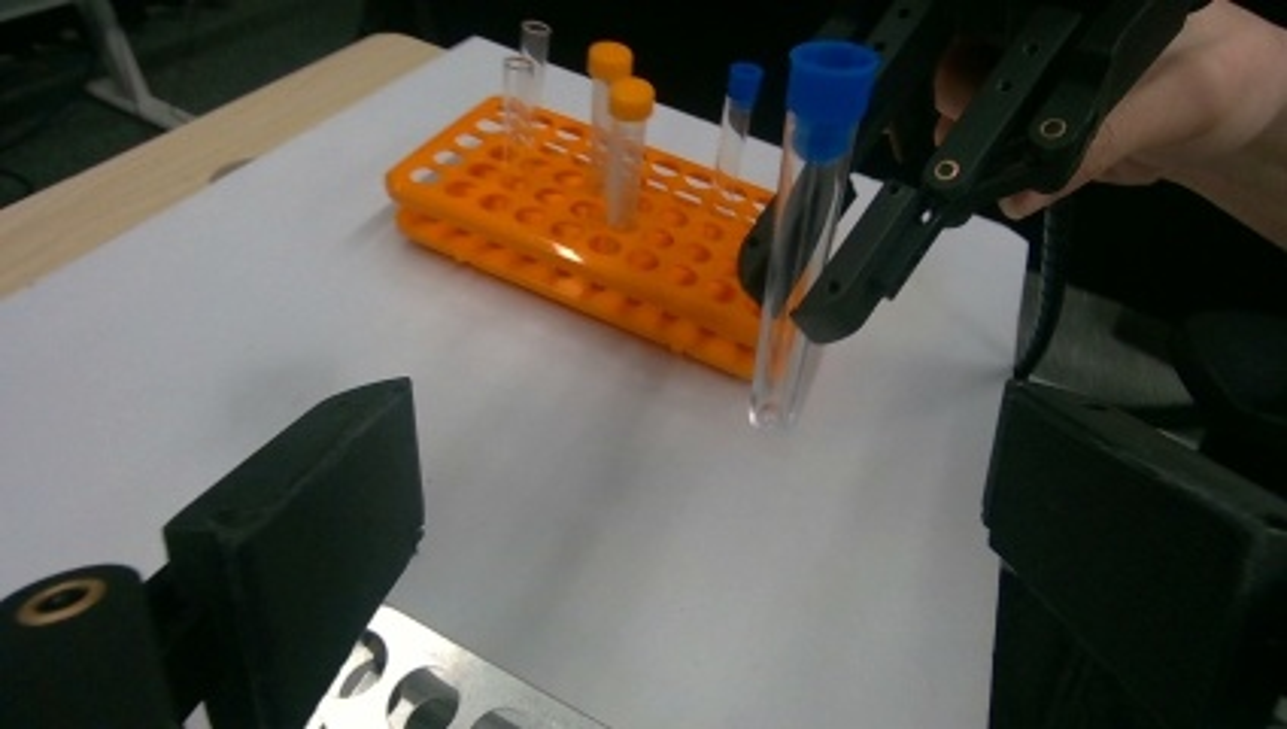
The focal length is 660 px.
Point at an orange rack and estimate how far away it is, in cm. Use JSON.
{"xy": [502, 208], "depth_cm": 37.0}
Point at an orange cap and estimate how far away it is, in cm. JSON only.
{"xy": [608, 65], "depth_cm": 31.6}
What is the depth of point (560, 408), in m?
0.34
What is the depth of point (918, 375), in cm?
38.8
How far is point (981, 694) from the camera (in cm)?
27.2
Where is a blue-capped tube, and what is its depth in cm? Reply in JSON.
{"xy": [833, 123], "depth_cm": 12.6}
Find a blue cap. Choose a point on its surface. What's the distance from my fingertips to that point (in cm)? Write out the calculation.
Where the fingertips would meet: pixel (704, 402), depth ≈ 11.2 cm
Blue cap: pixel (839, 56), depth ≈ 13.4 cm
Ahead = object depth - fingertip depth = 13.4 - 11.2 = 2.2 cm
Right of the fingertips ≈ 3.0 cm
Down from the fingertips ≈ -6.9 cm
Distance = √(ahead² + right² + down²) = √(2.2² + 3.0² + (-6.9)²) = 7.8 cm
